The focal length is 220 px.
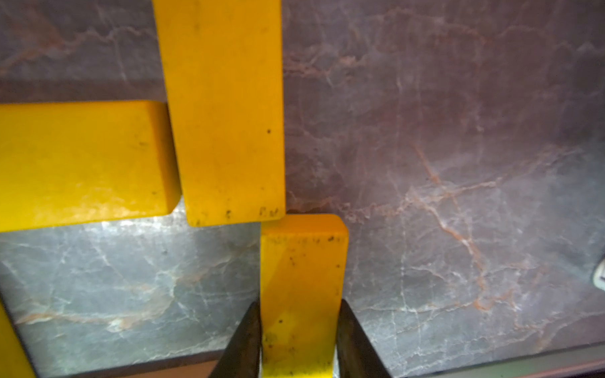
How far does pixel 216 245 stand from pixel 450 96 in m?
0.105

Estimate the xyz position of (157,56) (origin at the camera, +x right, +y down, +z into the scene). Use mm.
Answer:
(-43, -36, 64)

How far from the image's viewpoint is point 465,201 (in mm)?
105

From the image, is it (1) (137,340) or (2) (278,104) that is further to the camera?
(1) (137,340)

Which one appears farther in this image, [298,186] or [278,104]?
[298,186]

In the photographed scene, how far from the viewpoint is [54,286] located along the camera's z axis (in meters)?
0.076

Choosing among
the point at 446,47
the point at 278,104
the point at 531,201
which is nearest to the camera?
the point at 278,104

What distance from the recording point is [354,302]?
0.355 feet

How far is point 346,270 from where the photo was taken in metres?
0.102

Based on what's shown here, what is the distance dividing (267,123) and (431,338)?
142 mm

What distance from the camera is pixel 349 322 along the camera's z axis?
0.080 meters

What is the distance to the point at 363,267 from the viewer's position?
10.3 centimetres

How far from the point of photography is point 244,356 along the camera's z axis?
0.067 metres

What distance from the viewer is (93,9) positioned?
0.059m

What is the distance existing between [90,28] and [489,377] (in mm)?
273

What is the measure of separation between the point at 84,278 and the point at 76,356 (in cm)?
3.4

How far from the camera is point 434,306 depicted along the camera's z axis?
0.121 meters

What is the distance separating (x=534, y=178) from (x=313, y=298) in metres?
0.119

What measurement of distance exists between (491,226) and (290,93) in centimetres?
11.4

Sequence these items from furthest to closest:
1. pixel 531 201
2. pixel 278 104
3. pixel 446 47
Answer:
pixel 531 201 → pixel 446 47 → pixel 278 104

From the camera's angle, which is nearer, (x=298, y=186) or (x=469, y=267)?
(x=298, y=186)

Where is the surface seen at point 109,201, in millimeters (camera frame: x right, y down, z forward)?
(-52, 3, 59)

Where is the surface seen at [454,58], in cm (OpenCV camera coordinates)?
(5.7, -4.6, 8.5)
